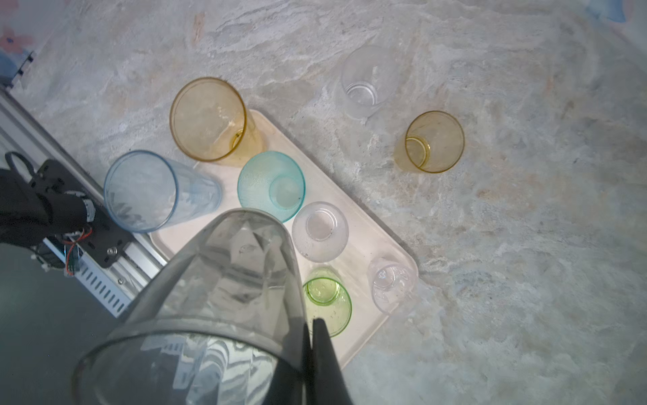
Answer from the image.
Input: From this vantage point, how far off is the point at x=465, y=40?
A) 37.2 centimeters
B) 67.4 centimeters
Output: A
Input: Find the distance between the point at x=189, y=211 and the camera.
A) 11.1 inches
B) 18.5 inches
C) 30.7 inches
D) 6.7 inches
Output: A
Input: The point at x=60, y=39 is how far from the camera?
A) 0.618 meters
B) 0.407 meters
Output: B
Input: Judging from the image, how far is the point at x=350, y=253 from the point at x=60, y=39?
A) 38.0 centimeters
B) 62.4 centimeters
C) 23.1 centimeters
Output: B
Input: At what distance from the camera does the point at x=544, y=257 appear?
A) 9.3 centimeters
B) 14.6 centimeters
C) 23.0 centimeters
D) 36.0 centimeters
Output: D
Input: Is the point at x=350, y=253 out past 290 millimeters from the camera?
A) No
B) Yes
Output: B
